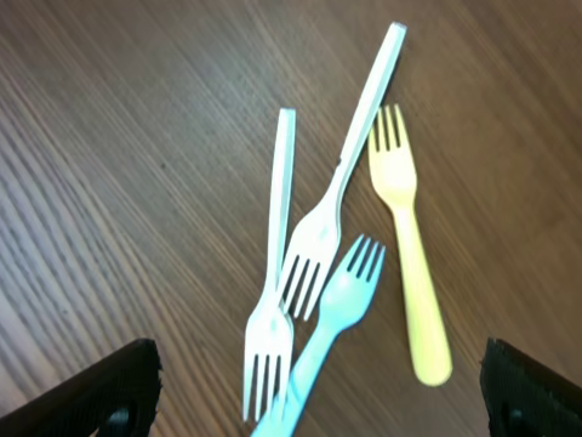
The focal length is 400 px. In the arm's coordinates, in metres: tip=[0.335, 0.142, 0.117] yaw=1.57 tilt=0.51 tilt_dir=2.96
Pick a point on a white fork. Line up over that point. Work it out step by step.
White fork: pixel (269, 323)
Where the gripper would land: (299, 289)
Gap right in the image ≈ -0.017 m
Gap up in the image ≈ -0.020 m
Image right, in the arm's axes = (cos(yaw), sin(yaw)) = (cos(1.57), sin(1.57)) = (0.001, 1.000)
Image up, in the arm's axes = (-sin(yaw), cos(yaw)) = (-1.000, 0.001)
Move = gap right · image right + gap up · image up = -0.017 · (0.001, 1.000) + (-0.020) · (-1.000, 0.001) = (0.020, -0.017) m
Target = tip + move = (0.335, 0.142) + (0.020, -0.017) = (0.355, 0.125) m
Distance to move = √(0.020² + (-0.017)²) = 0.026 m
Already lined up (within 0.02 m)? 0.026 ≥ 0.02, so no
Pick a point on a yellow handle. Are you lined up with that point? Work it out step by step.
Yellow handle: pixel (432, 353)
Where the gripper would land: (299, 289)
Gap right in the image ≈ 0.076 m
Gap up in the image ≈ -0.037 m
Image right, in the arm's axes = (cos(yaw), sin(yaw)) = (cos(1.57), sin(1.57)) = (0.001, 1.000)
Image up, in the arm's axes = (-sin(yaw), cos(yaw)) = (-1.000, 0.001)
Move = gap right · image right + gap up · image up = 0.076 · (0.001, 1.000) + (-0.037) · (-1.000, 0.001) = (0.037, 0.076) m
Target = tip + move = (0.335, 0.142) + (0.037, 0.076) = (0.372, 0.218) m
Distance to move = √(0.037² + 0.076²) = 0.085 m
Lined up (within 0.02 m)? 0.085 ≥ 0.02, so no
